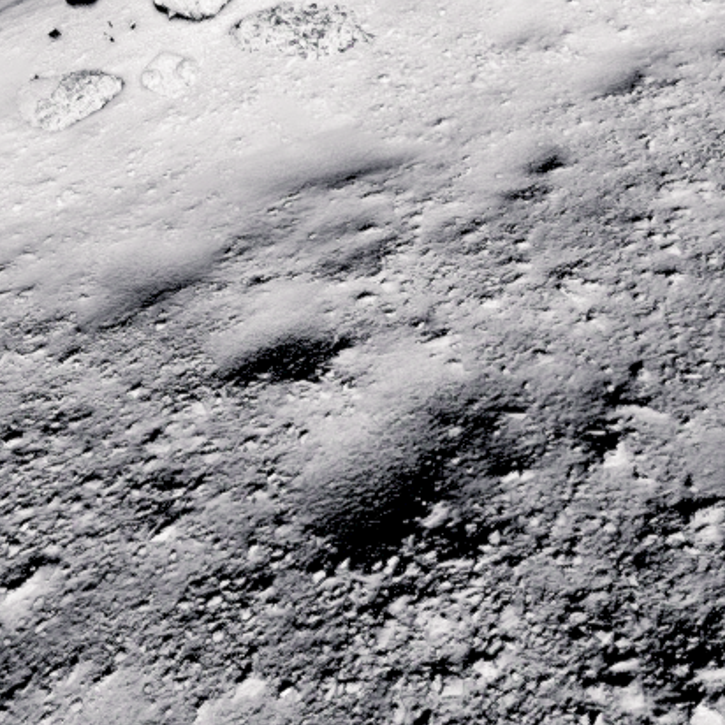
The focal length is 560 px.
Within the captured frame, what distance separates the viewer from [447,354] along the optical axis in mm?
2713

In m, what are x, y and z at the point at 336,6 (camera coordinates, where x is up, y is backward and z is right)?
(3.41, -5.45, -0.25)

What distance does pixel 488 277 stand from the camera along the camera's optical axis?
309 centimetres

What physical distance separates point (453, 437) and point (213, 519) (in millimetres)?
1034

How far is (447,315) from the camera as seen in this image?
291cm

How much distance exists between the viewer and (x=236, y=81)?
514 centimetres

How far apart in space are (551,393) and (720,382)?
65 cm

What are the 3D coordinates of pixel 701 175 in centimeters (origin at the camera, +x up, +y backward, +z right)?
(112, -348, 202)

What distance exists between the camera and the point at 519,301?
2.91 meters

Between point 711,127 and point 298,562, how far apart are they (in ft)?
12.7

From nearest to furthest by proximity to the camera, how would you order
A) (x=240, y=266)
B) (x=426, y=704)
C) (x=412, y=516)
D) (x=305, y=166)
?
(x=426, y=704), (x=412, y=516), (x=240, y=266), (x=305, y=166)

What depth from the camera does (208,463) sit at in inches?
96.1

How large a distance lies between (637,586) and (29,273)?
4050 millimetres

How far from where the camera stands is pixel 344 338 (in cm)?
290

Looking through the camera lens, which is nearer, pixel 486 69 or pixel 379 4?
pixel 486 69

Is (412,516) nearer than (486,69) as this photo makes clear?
Yes

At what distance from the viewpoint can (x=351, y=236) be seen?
11.7 ft

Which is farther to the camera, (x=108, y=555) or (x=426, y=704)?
(x=108, y=555)

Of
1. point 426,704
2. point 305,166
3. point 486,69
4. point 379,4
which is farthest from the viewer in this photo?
point 379,4

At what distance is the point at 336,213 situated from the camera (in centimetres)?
381

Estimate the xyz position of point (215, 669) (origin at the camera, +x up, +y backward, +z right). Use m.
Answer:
(-1.00, -1.79, -0.48)

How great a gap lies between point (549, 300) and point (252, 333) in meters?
1.55

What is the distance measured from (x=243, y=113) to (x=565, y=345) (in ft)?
12.0
